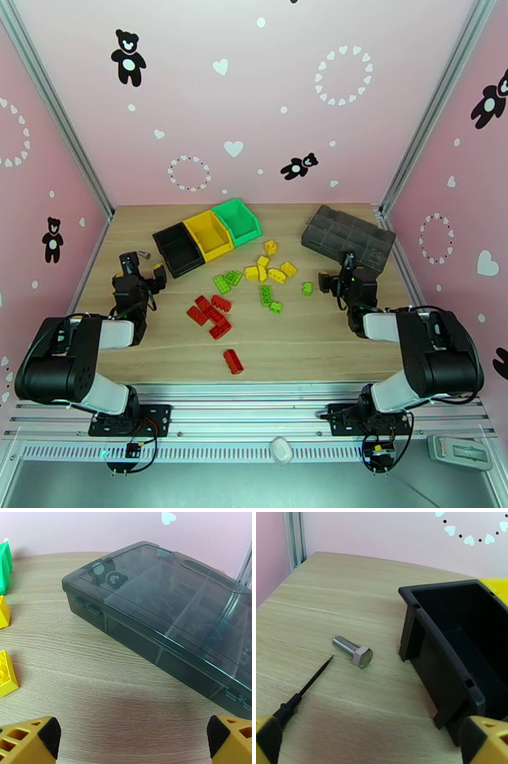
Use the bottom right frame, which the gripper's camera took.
Prompt: How far to the left or right of where the gripper is pointing is the thin black probe @ (296, 700)? Give it in centimeters. Write numbers in words.
Response: Left by seven centimetres.

Prompt: Left or right of the claw is the black bin @ (428, 667)?
Response: Right.

Prompt: What distance separates the black bin @ (428, 667) from the camera? Give it in centimeters. Write numbers in words.
Response: Twenty centimetres.

Prompt: How far the fingers are from the steel bolt @ (352, 652)? Give it in centimeters. Write numbers in words.
Response: Fifteen centimetres.

